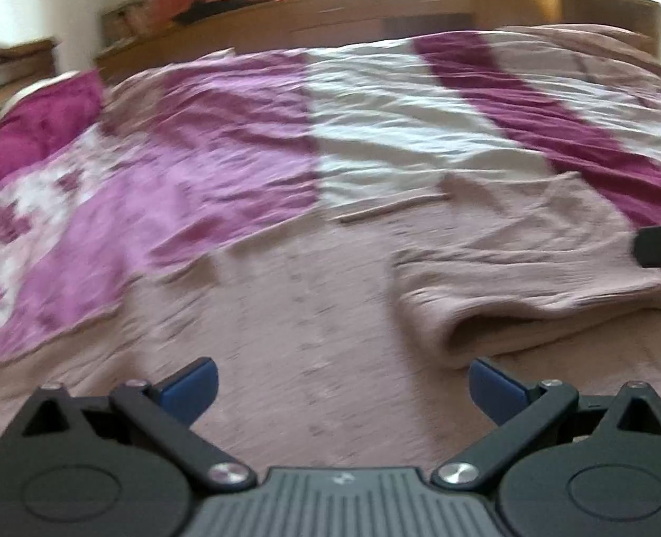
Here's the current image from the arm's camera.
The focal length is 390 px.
**Is it the low wooden shelf at pixel (391, 18) or the point at (397, 247) that's farther from the camera? Return JSON.**
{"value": "low wooden shelf at pixel (391, 18)"}

**What is the depth value of the pink sweater at pixel (317, 320) in cm? Return JSON.**
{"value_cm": 29.7}

**What is the depth value of the point at (368, 51) in cm? Return JSON.**
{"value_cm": 92.2}

**how far away is the point at (225, 29) from the camera in this shot
In cm, please. Return JSON.**
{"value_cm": 186.0}

**Looking at this photo, would you say the point at (438, 75) is nearer to the camera than the point at (422, 101)? Return JSON.**
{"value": false}

**How far off is the point at (621, 329) from whoever took this picture in cm? Return JSON.**
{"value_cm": 22.2}

